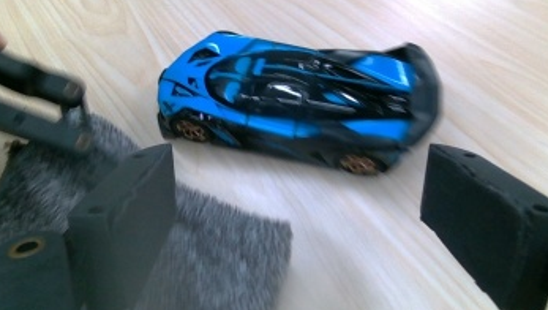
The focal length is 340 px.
**What depth does the camera see the grey terry cloth at (210, 268) at? Use a full sentence.**
In camera coordinates, the grey terry cloth at (210, 268) has a depth of 15.6 cm.

**Roughly how much farther back than the spot at (326, 87) is the spot at (78, 73)? Use a full sentence.**
Subtracting the depth of the spot at (326, 87) from that of the spot at (78, 73) gives 5.8 cm.

**how much further back is the spot at (182, 228) compared to the spot at (425, 217)
Use a full sentence.**
Subtracting the depth of the spot at (425, 217) from that of the spot at (182, 228) gives 6.6 cm.

**10 cm: is the spot at (463, 135) farther than that from the camera? Reply YES or NO.**
YES

**What's the depth of the spot at (326, 147) in this frame? Use a full sentence.**
The range from the camera to the spot at (326, 147) is 16.5 cm.

